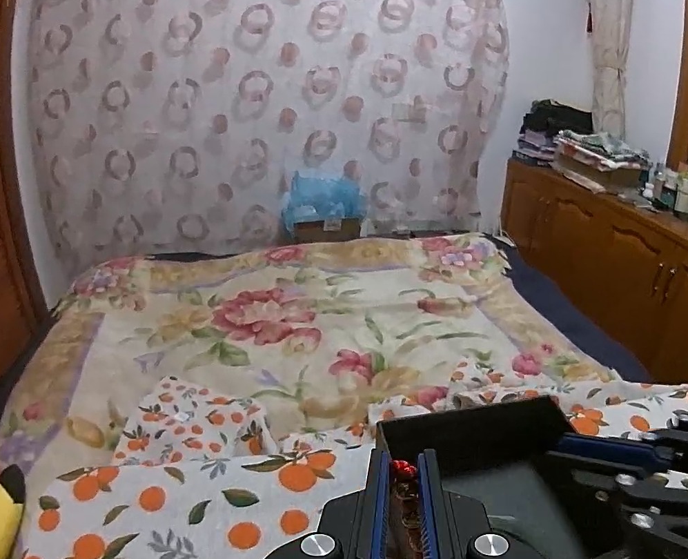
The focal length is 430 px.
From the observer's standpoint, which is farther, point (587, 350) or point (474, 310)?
point (474, 310)

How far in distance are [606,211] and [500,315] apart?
855mm

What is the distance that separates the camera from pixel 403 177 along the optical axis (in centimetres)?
205.7

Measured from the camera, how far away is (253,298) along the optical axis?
3.728 ft

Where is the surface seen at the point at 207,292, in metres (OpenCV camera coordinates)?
(-0.390, 0.028, 1.172)

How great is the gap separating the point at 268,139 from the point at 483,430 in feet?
6.078

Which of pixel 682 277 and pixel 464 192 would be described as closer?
pixel 682 277

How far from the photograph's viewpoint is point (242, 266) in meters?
1.304

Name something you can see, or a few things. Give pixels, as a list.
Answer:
- red-corded bead bracelet [408,509]

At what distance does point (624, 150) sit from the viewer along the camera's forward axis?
1.453m

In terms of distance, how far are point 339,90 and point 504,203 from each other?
108.3cm

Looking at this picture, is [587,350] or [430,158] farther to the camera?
[430,158]

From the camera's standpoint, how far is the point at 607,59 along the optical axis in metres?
1.606

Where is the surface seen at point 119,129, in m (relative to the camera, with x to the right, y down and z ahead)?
(-1.042, -0.728, 1.687)

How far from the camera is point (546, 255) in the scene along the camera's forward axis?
1.889 meters

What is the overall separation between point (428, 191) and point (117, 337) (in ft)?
5.286

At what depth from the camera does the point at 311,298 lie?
3.702ft

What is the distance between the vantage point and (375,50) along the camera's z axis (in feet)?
5.882
